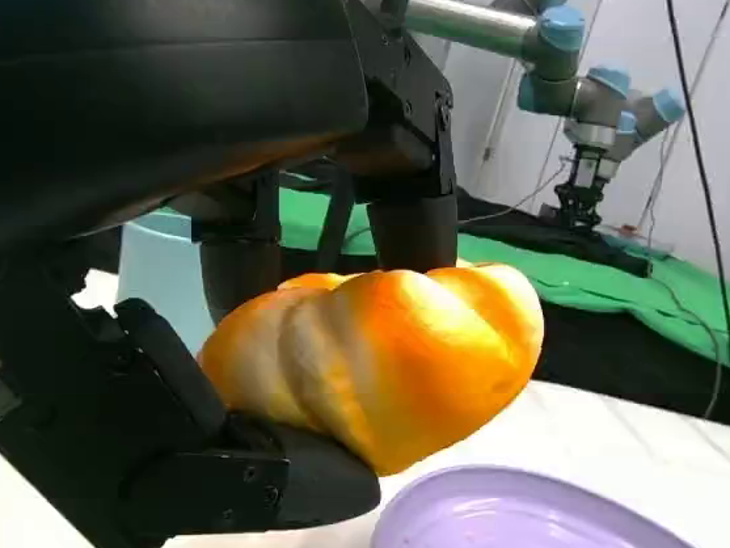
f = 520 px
> Could you tell me how far apart the surface at (648, 430) and the surface at (695, 83) really are?
It's about 153.4 centimeters.
> Need depth of the surface at (657, 192) from the camera.
Estimated at 164.0 centimeters.
> Depth comparison between the surface at (695, 83) and the surface at (632, 476): which is farther?
The surface at (695, 83) is the farther one.
> Say how far the surface at (569, 317) is from the surface at (674, 185).
I get 138.6 centimeters.
> Check which of the surface at (569, 317) and the surface at (578, 463) is farther from the camera.
The surface at (569, 317) is the farther one.
> distance camera the surface at (674, 185)
It's roughly 163.0 centimeters from the lens.
> What's the spatial distance between the surface at (657, 192) and the surface at (578, 463)?
Roughly 154.0 centimeters in a straight line.
